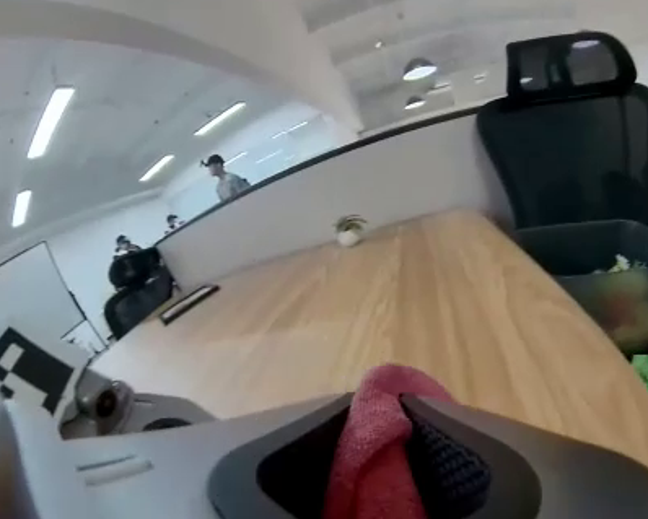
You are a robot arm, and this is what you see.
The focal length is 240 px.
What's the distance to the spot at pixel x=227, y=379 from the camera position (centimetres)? 31.4 cm.
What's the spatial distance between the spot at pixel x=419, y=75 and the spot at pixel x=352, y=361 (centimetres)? 435.9 cm.
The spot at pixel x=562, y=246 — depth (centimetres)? 42.4 cm.
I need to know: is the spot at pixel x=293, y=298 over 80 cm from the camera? Nope.
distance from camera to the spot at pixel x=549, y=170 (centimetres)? 42.5 cm.
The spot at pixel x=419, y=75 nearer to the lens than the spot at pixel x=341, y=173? Nope.
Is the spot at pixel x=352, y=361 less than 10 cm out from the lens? Nope.
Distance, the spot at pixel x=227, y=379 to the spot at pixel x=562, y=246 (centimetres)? 74.9 cm.
